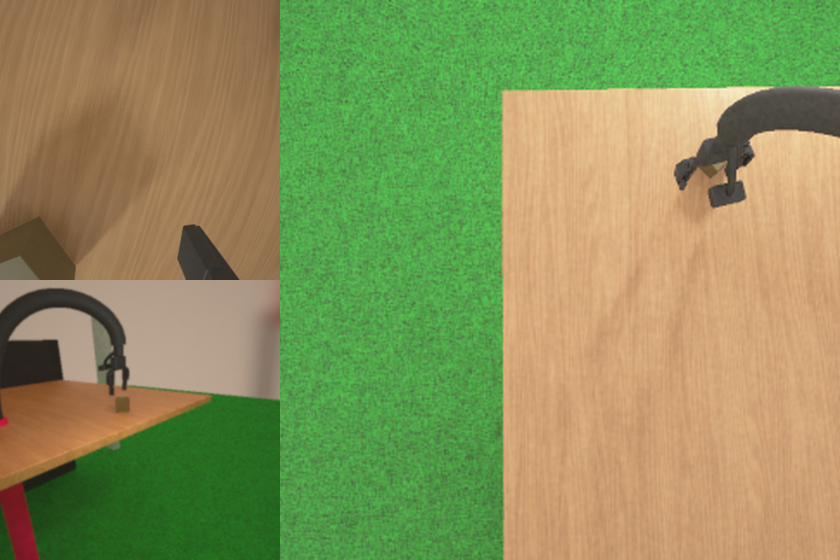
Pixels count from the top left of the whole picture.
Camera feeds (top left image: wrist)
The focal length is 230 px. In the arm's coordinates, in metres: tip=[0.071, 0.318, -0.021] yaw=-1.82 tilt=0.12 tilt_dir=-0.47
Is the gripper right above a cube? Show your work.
Cube: at (30, 255)
Spot straight below the gripper: (87, 198)
Gap right in the image ≈ -0.033 m
Gap up in the image ≈ -0.020 m
Image right, in the arm's axes = (cos(yaw), sin(yaw)) = (cos(-1.82), sin(-1.82)) = (-0.247, -0.969)
Image up, in the arm's axes = (-sin(yaw), cos(yaw)) = (0.969, -0.247)
Move = gap right × image right + gap up × image up = -0.033 × (-0.247, -0.969) + (-0.020) × (0.969, -0.247) = (-0.011, 0.037) m
Target = tip + move = (0.071, 0.318) + (-0.011, 0.037) = (0.060, 0.355) m
Distance to move = √((-0.011)² + 0.037²) = 0.039 m
Lined up (within 0.02 m)? 0.039 ≥ 0.02, so no
